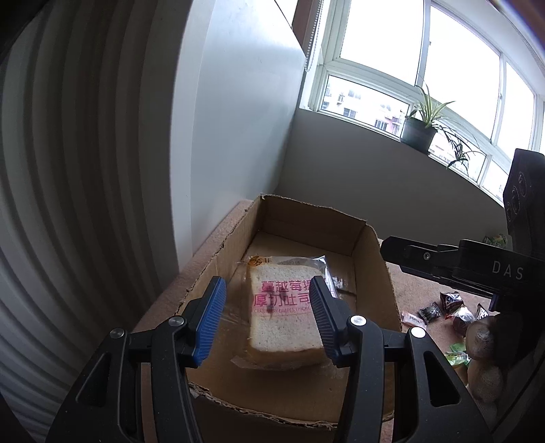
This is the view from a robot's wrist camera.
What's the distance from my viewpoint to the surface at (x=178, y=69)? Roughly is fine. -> ~0.11 m
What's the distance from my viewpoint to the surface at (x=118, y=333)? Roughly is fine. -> ~0.06 m
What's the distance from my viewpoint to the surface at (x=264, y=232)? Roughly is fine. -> ~0.32 m
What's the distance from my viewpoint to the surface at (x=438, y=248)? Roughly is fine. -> ~0.10 m
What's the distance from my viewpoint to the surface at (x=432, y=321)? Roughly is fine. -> ~0.21 m
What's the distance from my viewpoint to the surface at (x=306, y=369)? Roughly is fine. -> ~0.15 m
